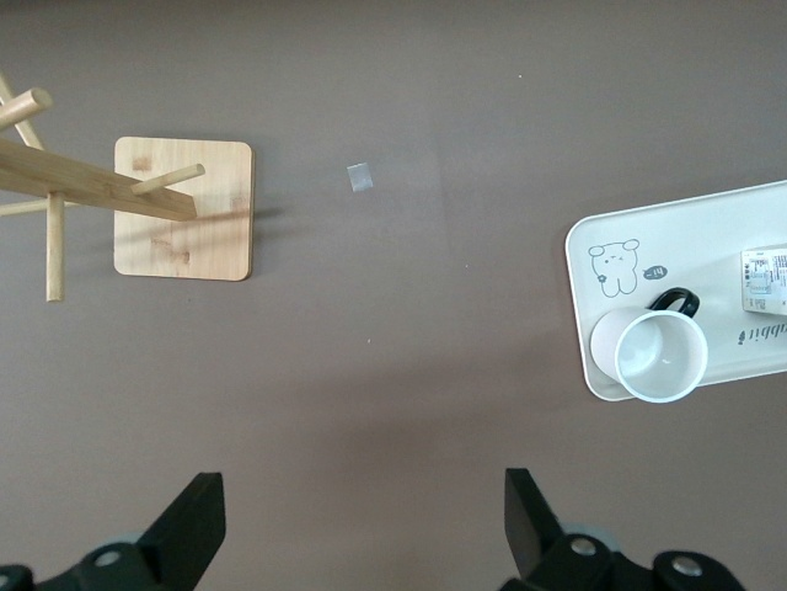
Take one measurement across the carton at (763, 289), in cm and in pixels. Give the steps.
True size ≈ 7.3 cm
Endpoints: (763, 248), (763, 313)
Apparent size = 313 − 248 = 65 px
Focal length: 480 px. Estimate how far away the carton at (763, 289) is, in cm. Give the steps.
Depth = focal length × true size / apparent size = 480 × 7.3 / 65 = 53.9 cm
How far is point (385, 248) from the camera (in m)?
0.563
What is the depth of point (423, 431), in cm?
57.9
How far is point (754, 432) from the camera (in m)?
0.574
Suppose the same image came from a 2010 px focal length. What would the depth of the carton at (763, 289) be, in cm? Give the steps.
Depth = focal length × true size / apparent size = 2010 × 7.3 / 65 = 225.7 cm
